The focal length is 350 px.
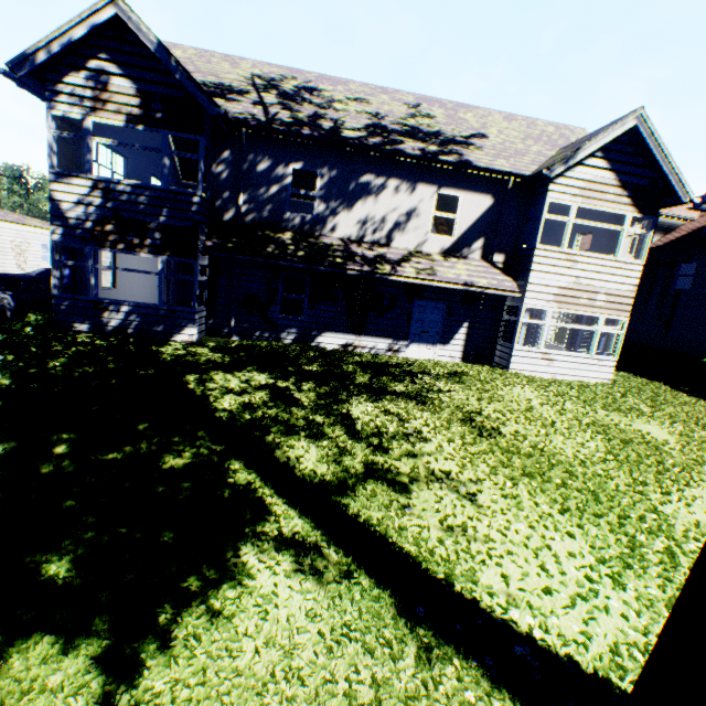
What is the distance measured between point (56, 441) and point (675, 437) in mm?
13617

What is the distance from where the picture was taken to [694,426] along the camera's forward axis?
10.2m

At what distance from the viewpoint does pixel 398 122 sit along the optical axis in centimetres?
1342

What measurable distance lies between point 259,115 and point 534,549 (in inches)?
539

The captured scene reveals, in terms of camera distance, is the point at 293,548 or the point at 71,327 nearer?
the point at 293,548

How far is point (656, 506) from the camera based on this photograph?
6.19m

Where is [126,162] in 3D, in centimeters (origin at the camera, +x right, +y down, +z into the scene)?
(-940, -789, 1463)

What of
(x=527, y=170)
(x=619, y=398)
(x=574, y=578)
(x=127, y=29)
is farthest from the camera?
(x=527, y=170)

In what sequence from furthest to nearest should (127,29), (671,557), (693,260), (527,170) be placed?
(693,260) > (527,170) > (127,29) > (671,557)

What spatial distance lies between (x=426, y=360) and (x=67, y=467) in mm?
11171

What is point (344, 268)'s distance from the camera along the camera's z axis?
1135 centimetres

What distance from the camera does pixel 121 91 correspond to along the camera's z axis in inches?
386

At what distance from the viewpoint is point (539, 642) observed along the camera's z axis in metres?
3.75

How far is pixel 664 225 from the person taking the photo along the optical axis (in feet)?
71.7

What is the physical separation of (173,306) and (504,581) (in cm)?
1101

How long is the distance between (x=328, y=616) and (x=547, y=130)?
66.2 ft

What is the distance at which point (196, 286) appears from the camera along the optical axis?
11.1m

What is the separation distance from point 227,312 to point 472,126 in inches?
494

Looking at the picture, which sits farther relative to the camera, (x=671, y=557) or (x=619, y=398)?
(x=619, y=398)

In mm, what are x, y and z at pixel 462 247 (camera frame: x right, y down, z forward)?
(3991, -3831, 12836)

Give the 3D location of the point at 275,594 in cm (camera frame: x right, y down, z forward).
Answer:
(-82, 255, 374)

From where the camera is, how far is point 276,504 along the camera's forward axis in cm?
489
